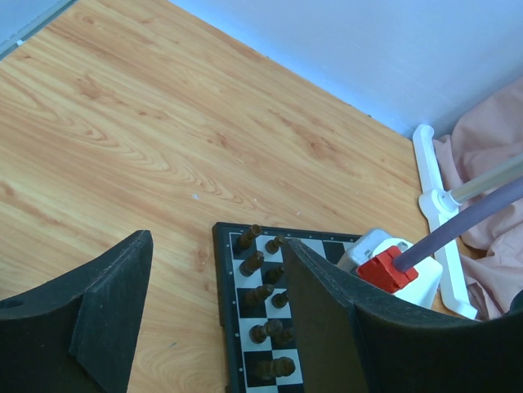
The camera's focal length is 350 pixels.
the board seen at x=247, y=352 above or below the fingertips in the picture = below
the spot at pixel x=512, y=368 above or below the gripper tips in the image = below
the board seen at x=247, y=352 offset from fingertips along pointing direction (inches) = 1.0
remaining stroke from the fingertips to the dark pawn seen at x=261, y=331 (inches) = 1.5
